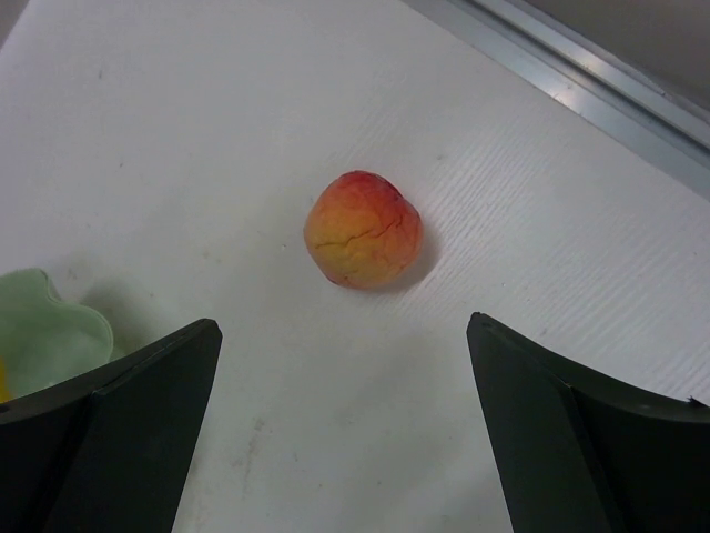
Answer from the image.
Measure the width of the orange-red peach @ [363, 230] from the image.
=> 6.1 centimeters
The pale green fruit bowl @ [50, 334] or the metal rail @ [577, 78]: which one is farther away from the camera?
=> the pale green fruit bowl
